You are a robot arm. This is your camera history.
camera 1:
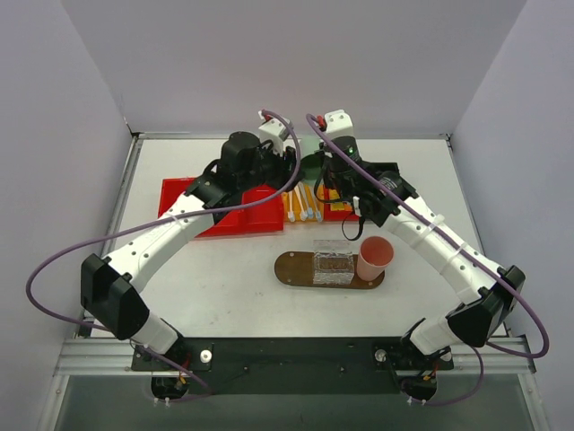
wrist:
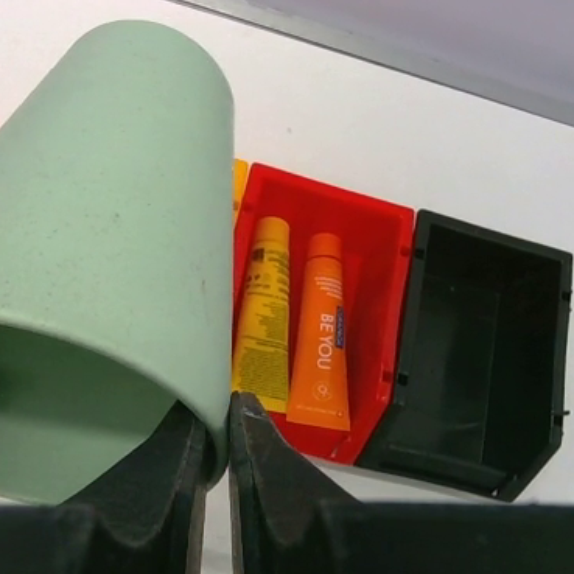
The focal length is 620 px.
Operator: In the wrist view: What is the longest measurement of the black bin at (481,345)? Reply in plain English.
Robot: Measured end to end, the black bin at (481,345) is approximately 182 mm.
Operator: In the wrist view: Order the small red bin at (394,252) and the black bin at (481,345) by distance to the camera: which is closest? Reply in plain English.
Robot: The nearer to the camera, of the small red bin at (394,252) and the black bin at (481,345), is the small red bin.
